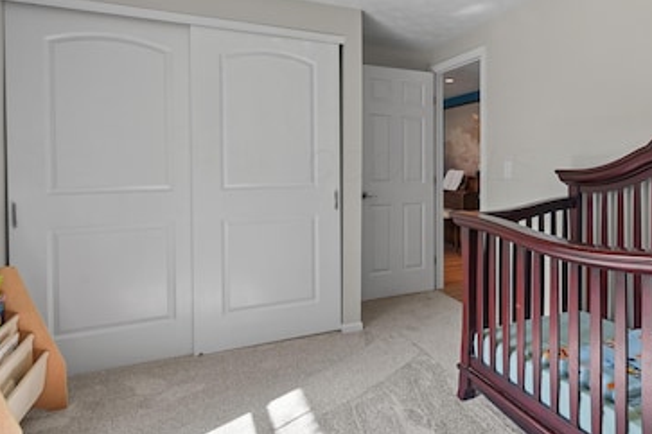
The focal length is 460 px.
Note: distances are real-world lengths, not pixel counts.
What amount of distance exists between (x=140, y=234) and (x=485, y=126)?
227 cm

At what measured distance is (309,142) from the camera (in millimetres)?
3005

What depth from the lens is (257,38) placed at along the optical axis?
2.82m

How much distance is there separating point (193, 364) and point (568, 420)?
6.63ft

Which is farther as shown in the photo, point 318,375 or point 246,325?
point 246,325

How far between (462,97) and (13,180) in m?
5.53

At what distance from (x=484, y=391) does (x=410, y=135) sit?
2.38 m

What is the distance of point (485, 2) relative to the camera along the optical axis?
8.71 feet

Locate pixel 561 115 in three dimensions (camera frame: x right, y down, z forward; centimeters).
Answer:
(137, -59, 242)

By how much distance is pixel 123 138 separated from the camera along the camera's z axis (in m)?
2.73

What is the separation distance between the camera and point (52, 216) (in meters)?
2.72

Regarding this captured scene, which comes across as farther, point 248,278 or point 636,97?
point 248,278

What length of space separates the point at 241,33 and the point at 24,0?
1.00 metres

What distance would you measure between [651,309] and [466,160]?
6.04 m

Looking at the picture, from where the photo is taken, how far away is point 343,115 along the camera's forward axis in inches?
119

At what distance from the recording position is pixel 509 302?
1.76 m

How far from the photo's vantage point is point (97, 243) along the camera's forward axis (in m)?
2.79

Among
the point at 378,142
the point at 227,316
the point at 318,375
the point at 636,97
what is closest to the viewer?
the point at 636,97

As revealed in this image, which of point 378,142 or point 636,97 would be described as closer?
point 636,97

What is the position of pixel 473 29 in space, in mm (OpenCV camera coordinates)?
(1111, -1411, 3192)

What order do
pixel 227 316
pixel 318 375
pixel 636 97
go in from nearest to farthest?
pixel 636 97 < pixel 318 375 < pixel 227 316

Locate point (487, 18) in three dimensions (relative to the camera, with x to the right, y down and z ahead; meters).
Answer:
(1.14, -1.40, 2.96)

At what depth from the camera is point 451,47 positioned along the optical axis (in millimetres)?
3514
